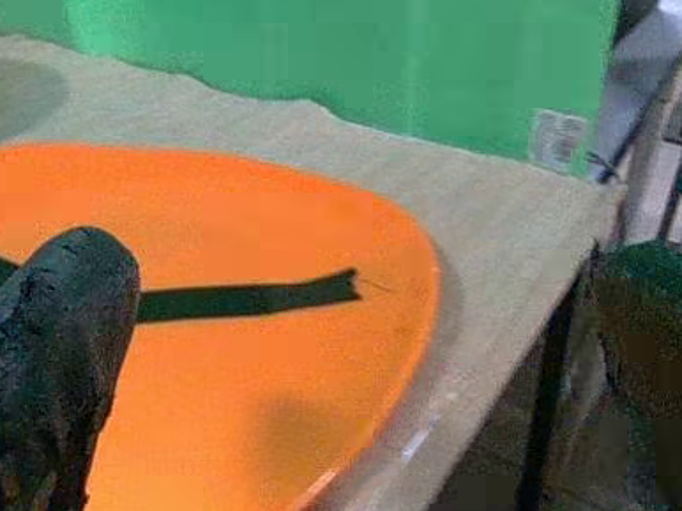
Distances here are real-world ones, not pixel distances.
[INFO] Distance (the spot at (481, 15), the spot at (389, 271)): 12.5 centimeters
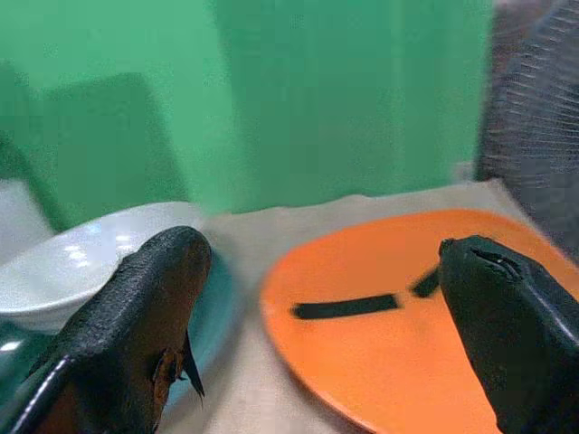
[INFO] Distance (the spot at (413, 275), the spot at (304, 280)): 8.7 centimeters
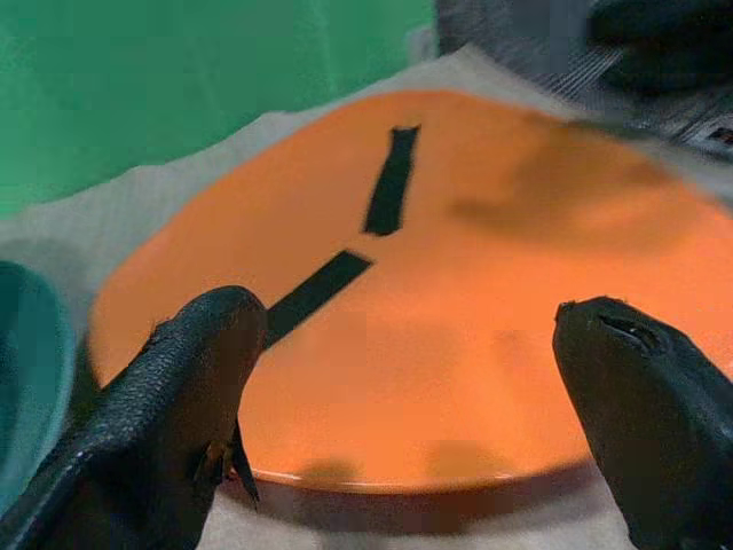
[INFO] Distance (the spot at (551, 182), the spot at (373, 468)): 13.9 centimeters
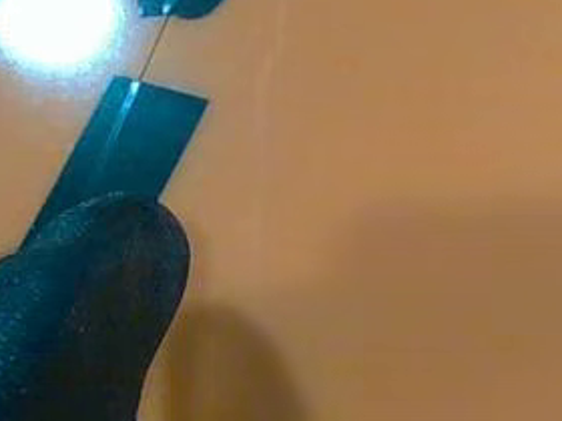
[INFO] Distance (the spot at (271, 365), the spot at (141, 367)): 2.7 centimeters
